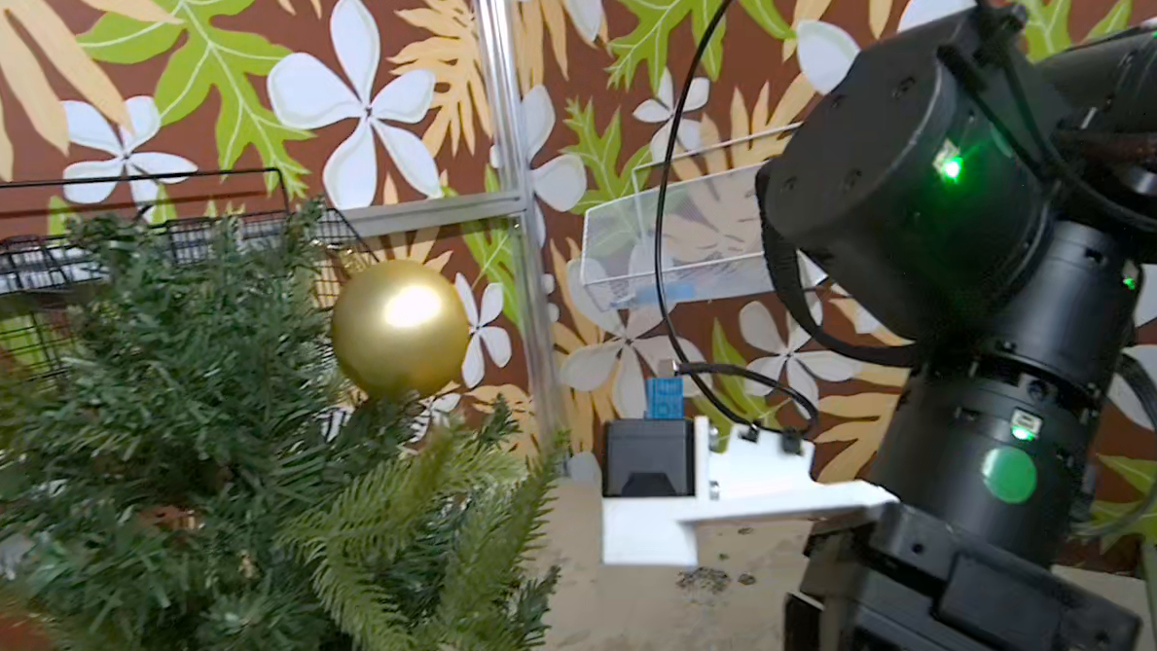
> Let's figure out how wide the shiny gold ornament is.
5 centimeters
